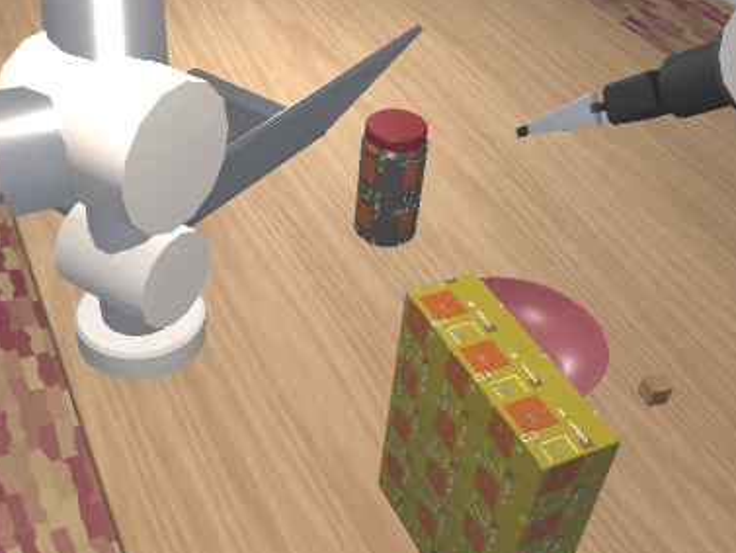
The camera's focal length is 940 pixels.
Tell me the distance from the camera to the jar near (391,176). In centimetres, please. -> 97.7
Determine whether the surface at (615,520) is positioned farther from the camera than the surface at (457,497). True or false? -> True
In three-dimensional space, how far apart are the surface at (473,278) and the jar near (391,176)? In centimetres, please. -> 33.1
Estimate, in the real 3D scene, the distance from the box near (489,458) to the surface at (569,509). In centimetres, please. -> 5.8
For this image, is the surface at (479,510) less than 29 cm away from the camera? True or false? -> False
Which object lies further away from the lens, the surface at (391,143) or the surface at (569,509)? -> surface at (391,143)
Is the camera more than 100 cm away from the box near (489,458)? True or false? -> False
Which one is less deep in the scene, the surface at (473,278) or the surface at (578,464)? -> surface at (578,464)
